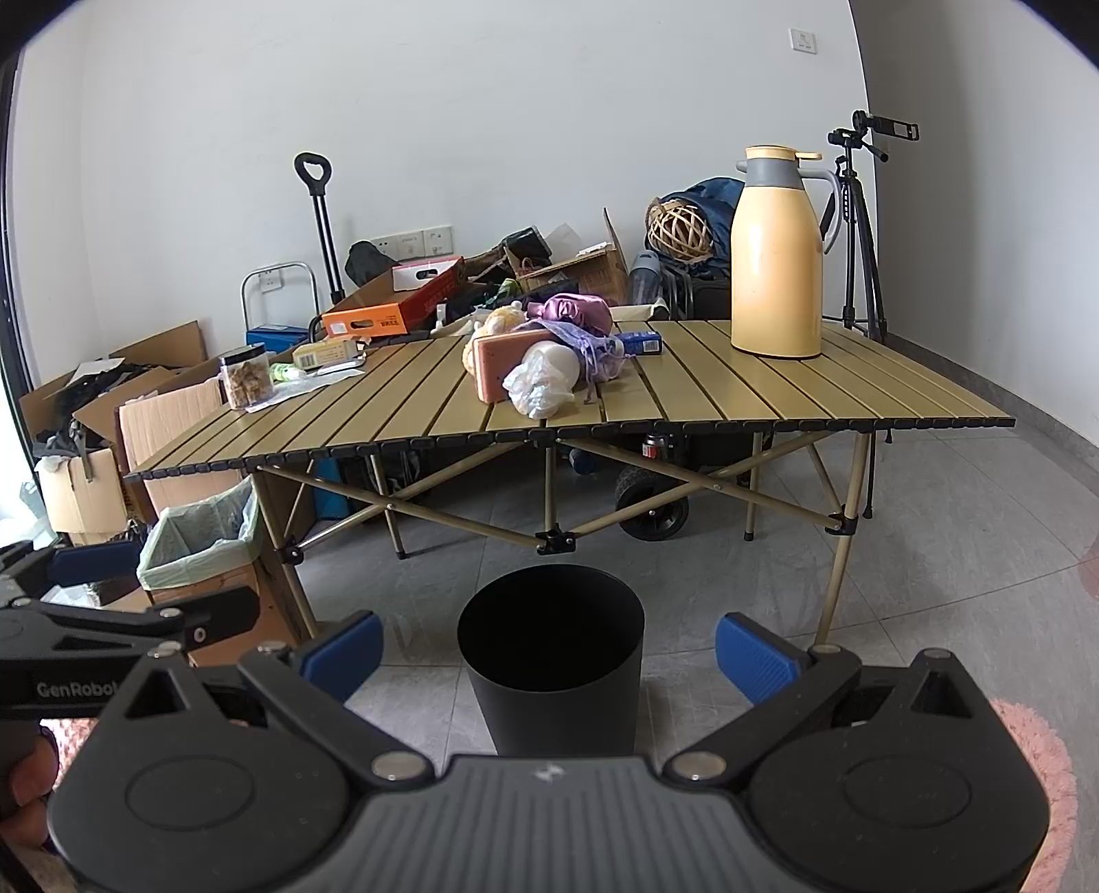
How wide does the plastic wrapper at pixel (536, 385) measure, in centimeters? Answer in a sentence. Measured across, the plastic wrapper at pixel (536, 385) comes to 5.8 cm.
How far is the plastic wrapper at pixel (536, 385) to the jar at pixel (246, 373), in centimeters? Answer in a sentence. The plastic wrapper at pixel (536, 385) and the jar at pixel (246, 373) are 53.9 cm apart.
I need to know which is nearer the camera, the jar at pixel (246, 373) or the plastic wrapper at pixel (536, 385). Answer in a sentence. Out of the jar at pixel (246, 373) and the plastic wrapper at pixel (536, 385), closest to the camera is the plastic wrapper.
